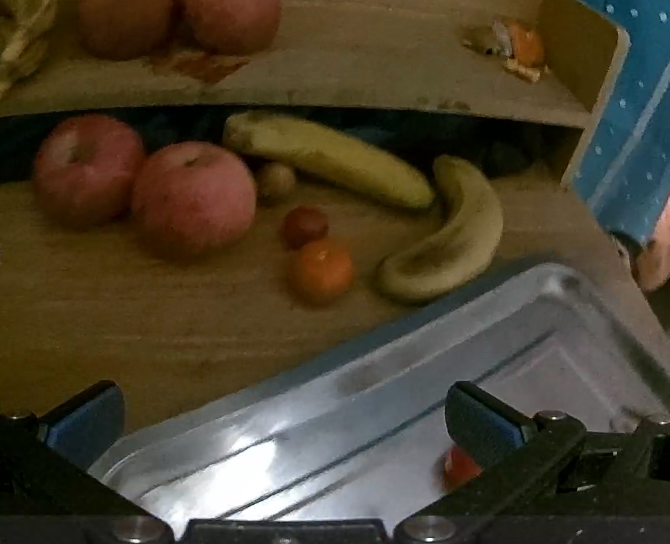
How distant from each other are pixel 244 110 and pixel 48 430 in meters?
0.254

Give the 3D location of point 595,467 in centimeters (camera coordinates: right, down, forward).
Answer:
(4.9, 3.6, 7.9)

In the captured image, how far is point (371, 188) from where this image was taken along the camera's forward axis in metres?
0.308

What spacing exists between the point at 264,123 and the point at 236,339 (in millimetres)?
123

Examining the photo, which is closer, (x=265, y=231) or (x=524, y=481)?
(x=524, y=481)

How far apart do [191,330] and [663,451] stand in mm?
211

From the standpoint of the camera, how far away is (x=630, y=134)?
430 millimetres

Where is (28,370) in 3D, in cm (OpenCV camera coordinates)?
(-14.9, 4.9, 20.7)

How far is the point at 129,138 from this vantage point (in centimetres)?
25.8

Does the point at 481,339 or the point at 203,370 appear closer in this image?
the point at 203,370

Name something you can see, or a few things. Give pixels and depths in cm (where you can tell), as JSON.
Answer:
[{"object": "small red tomato", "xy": [460, 463]}, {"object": "metal tray", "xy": [346, 394], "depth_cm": 22.5}]

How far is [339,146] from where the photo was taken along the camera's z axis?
30.0cm

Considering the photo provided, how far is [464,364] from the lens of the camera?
0.809ft

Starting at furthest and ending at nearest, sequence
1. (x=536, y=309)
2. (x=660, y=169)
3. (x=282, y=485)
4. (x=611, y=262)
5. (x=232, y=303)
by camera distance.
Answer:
(x=660, y=169) → (x=611, y=262) → (x=536, y=309) → (x=232, y=303) → (x=282, y=485)

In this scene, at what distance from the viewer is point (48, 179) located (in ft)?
0.791

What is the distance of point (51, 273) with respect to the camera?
0.247m

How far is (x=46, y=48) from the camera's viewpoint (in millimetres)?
261

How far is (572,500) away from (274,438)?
161 millimetres
